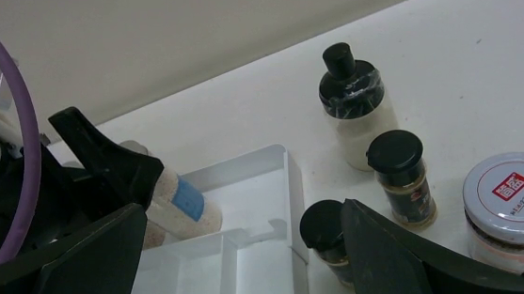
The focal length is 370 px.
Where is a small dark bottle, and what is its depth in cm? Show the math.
Position in the image: (396, 161)
Edge pixels: (381, 184), (425, 174)
Apparent span = √((425 - 381)² + (184 - 174)²) = 45 px
Physical span ≈ 3.4 cm
Depth = focal length · physical span / apparent span = 370 · 3.4 / 45 = 28.0 cm
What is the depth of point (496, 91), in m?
0.386
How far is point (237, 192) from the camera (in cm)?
47.2
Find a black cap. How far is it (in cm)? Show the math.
Position in the image: (338, 57)
Edge pixels: (333, 45), (347, 78)
Apparent span = √((347 - 333)² + (78 - 45)²) = 36 px
Physical span ≈ 3.1 cm
Depth = focal length · physical span / apparent span = 370 · 3.1 / 36 = 31.9 cm
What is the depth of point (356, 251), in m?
0.128
